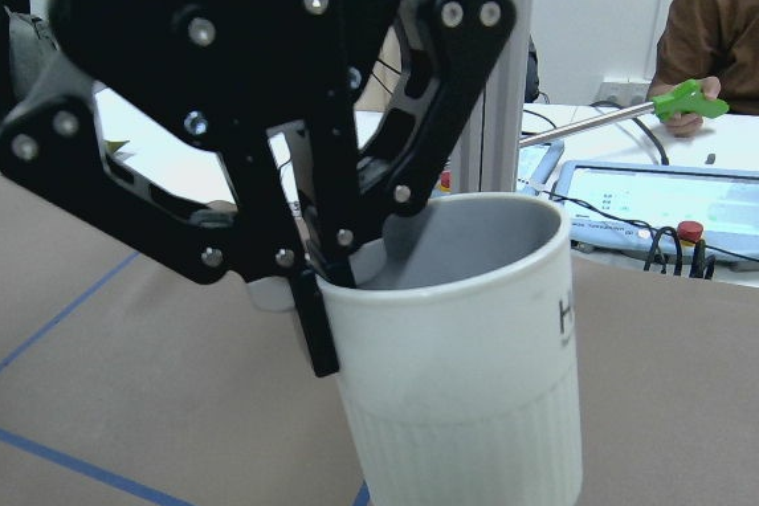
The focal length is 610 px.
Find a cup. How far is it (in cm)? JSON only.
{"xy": [457, 345], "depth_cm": 17.0}
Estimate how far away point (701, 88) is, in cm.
100.5
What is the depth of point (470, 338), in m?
0.169
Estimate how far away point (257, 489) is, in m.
0.461
